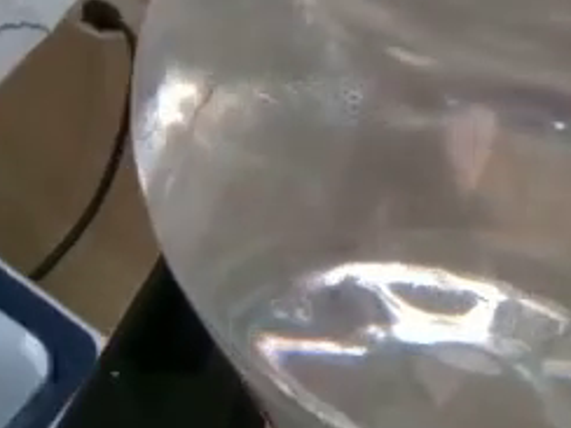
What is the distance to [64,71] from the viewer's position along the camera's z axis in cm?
45.1

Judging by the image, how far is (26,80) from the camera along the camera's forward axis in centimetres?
43.2

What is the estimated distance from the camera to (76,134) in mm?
432

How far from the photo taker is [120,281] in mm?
403

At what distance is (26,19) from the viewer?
1.071 feet

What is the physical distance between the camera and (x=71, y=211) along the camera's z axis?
40.8cm

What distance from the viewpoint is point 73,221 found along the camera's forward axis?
1.334 ft

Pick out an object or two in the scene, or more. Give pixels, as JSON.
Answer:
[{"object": "bottle", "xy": [541, 225]}, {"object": "black cable", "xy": [85, 225]}]
